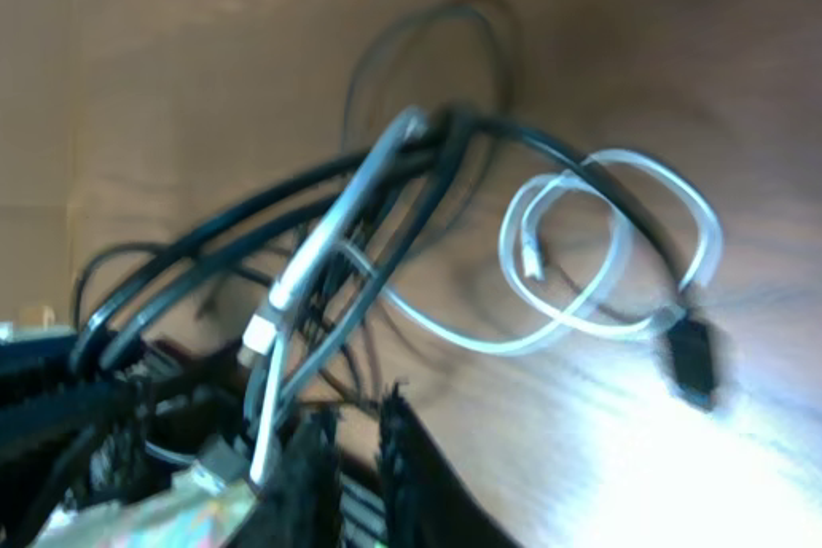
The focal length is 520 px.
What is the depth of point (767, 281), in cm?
22.4
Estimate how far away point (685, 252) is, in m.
0.246
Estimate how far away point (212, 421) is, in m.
0.502
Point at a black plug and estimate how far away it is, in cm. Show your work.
Pixel: (688, 335)
Edges: (686, 314), (699, 406)
Size in the image = √((699 - 686)² + (406 - 314)²) = 93 px
True size ≈ 4.4 cm
Depth = focal length · true size / size in the image = 520 · 4.4 / 93 = 24.6 cm
